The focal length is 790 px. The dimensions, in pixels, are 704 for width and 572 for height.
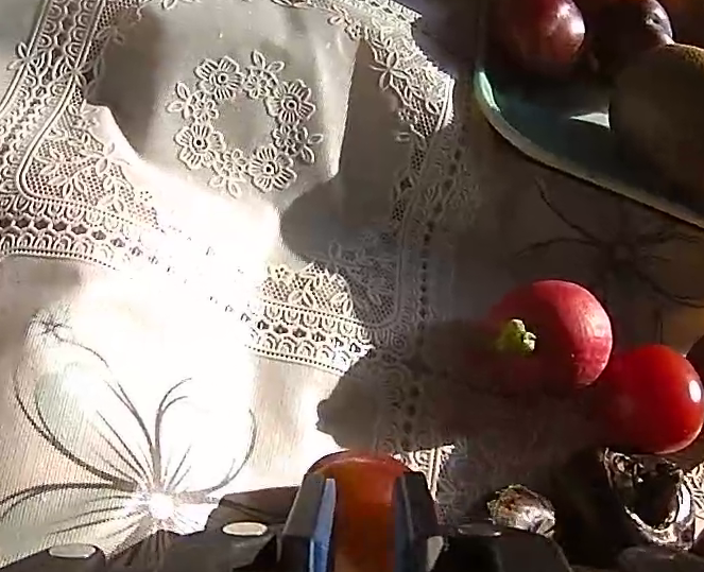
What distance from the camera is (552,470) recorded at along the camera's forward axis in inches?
8.47

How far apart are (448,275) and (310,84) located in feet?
0.244

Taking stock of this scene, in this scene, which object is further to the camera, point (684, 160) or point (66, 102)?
point (684, 160)

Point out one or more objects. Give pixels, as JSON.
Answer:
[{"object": "small red-orange fruit", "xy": [361, 520]}]

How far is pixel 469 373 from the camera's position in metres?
0.228

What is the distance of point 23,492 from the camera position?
0.496 feet

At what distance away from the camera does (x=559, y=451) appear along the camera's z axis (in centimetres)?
21.9

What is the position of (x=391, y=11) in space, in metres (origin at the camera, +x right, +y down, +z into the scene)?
(0.013, -0.097, 0.267)

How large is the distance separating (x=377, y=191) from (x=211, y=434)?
10.3 centimetres

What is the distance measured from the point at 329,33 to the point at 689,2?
160 millimetres

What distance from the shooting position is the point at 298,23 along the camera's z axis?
24.8cm

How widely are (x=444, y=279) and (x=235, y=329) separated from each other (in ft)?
0.233

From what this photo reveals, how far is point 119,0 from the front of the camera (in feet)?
0.762

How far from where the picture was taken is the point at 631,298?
0.857 ft

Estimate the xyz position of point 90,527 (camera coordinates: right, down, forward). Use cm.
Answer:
(-5.4, 4.9, 15.2)

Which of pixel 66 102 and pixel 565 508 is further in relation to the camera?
pixel 66 102

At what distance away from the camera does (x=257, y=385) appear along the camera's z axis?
204mm

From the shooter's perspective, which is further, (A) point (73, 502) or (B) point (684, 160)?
(B) point (684, 160)
